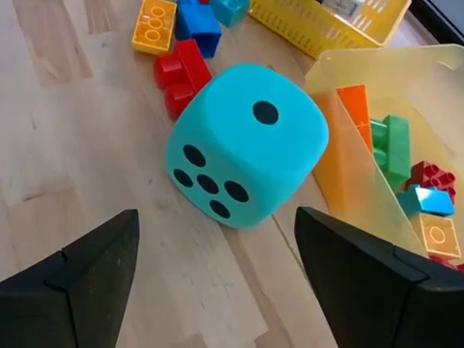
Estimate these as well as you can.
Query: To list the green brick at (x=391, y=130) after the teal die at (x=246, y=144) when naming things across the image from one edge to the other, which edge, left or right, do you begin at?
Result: left
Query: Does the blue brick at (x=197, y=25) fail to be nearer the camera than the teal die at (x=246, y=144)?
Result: yes
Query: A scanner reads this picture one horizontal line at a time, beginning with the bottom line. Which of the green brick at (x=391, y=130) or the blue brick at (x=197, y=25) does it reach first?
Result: the green brick
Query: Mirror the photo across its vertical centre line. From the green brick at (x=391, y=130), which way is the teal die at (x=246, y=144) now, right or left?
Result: right
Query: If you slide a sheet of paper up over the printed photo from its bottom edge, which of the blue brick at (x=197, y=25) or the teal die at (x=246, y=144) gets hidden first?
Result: the teal die
